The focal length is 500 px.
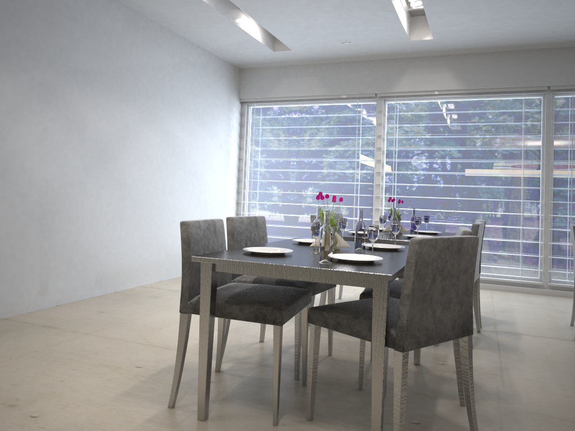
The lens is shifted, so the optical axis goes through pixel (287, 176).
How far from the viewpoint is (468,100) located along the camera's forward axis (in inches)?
216

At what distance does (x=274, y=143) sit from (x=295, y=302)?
435 centimetres

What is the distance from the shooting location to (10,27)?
331cm

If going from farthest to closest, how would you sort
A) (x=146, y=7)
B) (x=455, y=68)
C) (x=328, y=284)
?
(x=455, y=68) → (x=146, y=7) → (x=328, y=284)

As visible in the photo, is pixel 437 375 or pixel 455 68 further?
pixel 455 68

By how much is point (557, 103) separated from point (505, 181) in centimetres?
95

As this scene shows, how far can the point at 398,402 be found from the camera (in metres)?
1.63

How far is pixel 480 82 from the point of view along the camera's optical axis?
530 centimetres

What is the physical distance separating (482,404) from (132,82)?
369 cm

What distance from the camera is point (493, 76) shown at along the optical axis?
17.2ft

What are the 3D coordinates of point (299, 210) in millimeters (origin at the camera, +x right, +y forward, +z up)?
(150, 6156, -418)

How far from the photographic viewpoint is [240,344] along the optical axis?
2929 millimetres

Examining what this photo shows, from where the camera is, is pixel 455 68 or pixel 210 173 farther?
pixel 210 173

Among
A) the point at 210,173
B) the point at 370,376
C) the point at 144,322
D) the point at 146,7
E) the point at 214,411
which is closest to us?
the point at 214,411

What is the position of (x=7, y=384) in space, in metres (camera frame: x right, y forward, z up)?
(-1.25, 2.21, -0.92)

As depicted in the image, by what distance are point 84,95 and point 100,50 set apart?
1.42 ft

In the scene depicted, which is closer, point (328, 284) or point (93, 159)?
point (328, 284)

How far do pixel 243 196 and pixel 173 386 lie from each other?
4.41 metres

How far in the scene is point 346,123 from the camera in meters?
5.87

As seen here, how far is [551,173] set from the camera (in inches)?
201

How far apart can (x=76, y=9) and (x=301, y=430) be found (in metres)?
3.42

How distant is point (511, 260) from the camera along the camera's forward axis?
5246mm

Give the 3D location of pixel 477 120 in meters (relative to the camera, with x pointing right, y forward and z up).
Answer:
(2.08, 5.45, 0.62)
